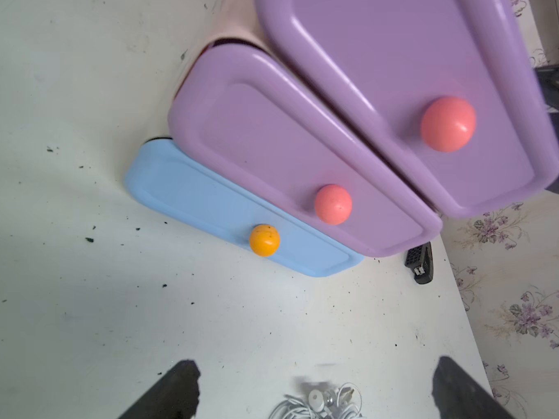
Let me know the depth of the red knob near (x=448, y=123). Answer in cm.
Answer: Approx. 12.6 cm
I'd like to know the width of the red knob near (x=448, y=123). Answer in cm.
Answer: Approx. 2.4 cm
Quick one: depth of the purple drawer near (x=393, y=41) in cm?
Answer: Approx. 11.4 cm
